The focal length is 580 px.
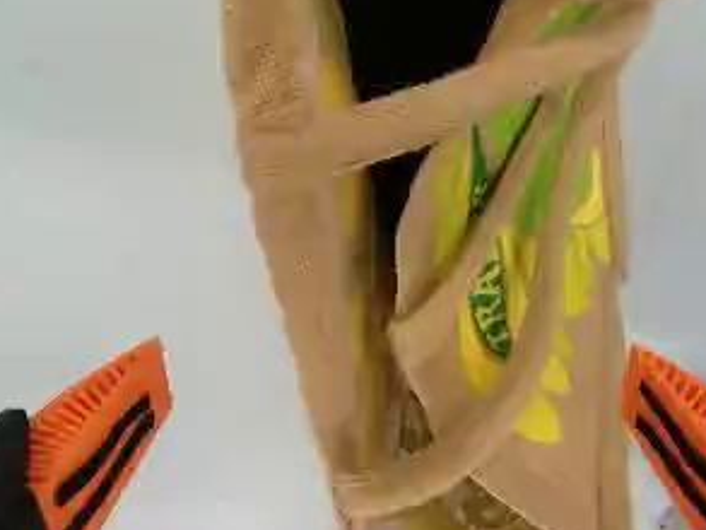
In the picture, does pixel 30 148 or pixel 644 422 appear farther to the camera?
pixel 30 148

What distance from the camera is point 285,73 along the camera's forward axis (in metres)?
0.146

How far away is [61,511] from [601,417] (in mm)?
260

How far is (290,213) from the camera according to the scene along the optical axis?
0.159m

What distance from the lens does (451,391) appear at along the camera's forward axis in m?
0.241

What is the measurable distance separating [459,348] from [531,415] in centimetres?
5.5

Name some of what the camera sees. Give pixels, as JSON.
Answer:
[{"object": "looped handle", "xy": [449, 483]}]

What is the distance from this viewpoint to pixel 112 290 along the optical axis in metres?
0.545

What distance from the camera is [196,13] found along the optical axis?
17.22 inches

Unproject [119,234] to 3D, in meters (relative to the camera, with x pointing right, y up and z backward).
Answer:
(-0.203, 0.027, -0.520)

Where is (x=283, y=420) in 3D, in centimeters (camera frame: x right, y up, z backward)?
(-7.0, -15.9, -60.6)

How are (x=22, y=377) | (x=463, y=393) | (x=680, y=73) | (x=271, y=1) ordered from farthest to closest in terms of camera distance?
1. (x=22, y=377)
2. (x=680, y=73)
3. (x=463, y=393)
4. (x=271, y=1)

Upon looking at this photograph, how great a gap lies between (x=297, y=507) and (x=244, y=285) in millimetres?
281

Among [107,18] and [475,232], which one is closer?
[475,232]

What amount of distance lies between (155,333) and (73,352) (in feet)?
0.274

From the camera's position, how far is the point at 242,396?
59.4cm

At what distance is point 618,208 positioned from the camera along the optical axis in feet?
1.574

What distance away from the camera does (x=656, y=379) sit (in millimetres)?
156
